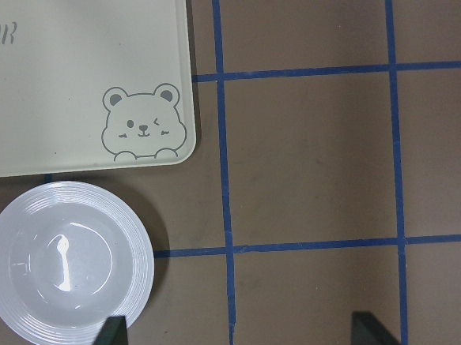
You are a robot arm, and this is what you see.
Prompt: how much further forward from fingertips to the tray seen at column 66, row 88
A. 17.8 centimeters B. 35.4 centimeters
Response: B

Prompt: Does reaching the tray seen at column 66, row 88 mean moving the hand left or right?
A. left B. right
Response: A

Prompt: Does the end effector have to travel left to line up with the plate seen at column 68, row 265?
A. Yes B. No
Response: A

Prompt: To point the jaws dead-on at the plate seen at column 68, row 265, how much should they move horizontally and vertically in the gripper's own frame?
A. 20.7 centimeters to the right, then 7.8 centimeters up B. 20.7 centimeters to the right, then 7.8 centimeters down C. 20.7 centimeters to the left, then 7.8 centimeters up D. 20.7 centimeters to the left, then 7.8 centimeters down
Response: D

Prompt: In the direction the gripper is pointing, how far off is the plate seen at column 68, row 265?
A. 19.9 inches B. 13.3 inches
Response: B

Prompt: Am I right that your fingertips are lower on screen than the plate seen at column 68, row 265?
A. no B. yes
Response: B

